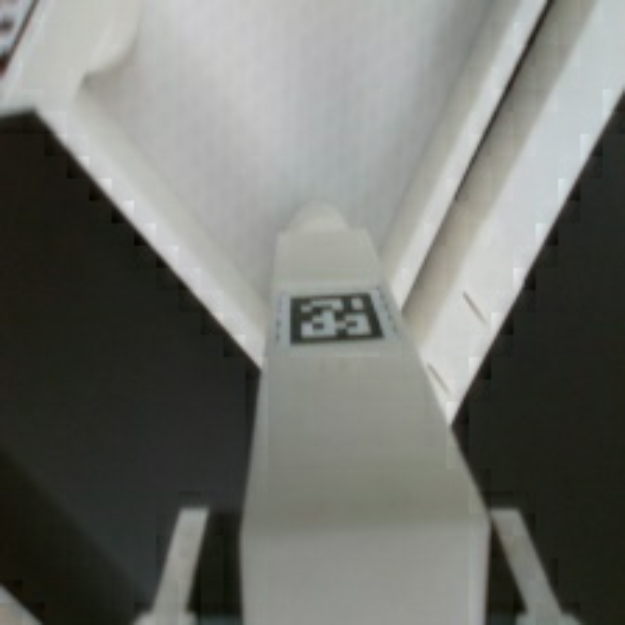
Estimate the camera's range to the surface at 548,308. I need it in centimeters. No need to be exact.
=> 20 cm
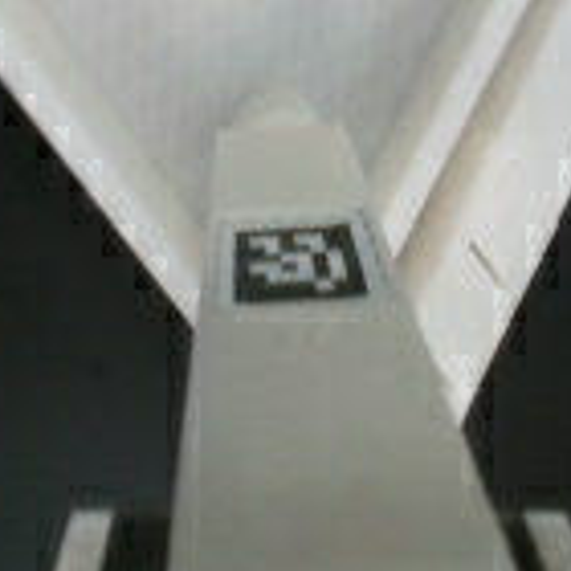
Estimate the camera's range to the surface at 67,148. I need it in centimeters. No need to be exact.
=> 15 cm
